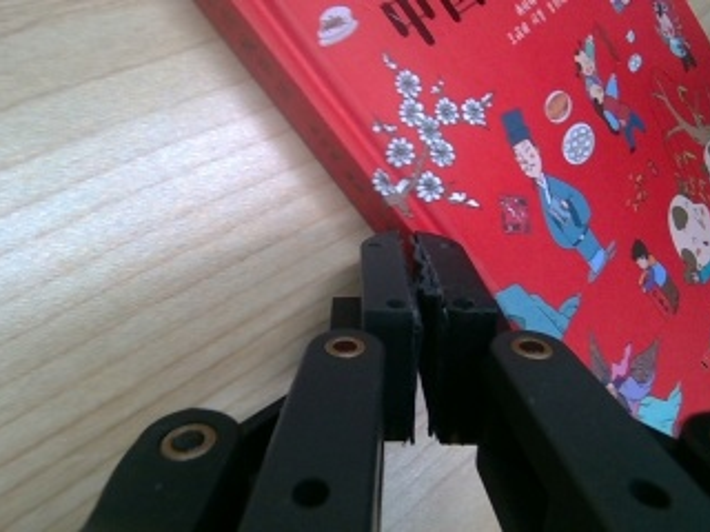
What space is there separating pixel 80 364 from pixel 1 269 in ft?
0.07

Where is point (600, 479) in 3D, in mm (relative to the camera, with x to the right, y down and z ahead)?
(25, 22, 48)

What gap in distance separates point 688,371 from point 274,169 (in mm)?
126

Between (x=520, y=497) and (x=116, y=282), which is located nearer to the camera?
(x=520, y=497)

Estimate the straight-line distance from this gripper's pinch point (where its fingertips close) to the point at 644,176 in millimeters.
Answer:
84

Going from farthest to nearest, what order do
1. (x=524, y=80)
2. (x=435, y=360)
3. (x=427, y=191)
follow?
1. (x=524, y=80)
2. (x=427, y=191)
3. (x=435, y=360)

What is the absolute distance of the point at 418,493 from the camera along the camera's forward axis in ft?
0.35

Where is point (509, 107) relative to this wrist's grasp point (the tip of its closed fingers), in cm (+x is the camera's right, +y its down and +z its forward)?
(2.5, -3.9, 0.1)

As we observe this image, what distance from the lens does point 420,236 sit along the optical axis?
0.09 m

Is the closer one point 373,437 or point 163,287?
point 373,437

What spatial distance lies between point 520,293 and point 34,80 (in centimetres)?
10.2

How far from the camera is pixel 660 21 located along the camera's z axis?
0.17 m

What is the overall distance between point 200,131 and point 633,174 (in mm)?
118

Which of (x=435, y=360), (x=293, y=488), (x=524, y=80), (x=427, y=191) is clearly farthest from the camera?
(x=524, y=80)

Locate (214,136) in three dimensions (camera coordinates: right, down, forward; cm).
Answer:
(-2.9, -2.7, 10.0)

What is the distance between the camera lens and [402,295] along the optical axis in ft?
0.25

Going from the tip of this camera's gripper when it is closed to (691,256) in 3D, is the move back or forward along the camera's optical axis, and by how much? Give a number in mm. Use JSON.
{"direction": "forward", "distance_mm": 34}

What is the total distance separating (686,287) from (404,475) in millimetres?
101

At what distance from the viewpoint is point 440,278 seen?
0.261 feet

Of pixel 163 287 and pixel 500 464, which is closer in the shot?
pixel 500 464

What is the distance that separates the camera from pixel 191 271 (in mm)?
93

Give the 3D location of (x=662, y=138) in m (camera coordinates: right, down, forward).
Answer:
(0.098, -0.041, 0.151)

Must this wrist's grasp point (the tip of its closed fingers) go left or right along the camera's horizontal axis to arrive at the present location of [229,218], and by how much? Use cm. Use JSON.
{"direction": "left", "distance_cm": 3.6}

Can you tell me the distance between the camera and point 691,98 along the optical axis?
0.549 ft

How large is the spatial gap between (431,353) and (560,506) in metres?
0.03

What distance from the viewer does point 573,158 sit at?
12.3 cm

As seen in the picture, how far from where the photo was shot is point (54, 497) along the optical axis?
0.08m
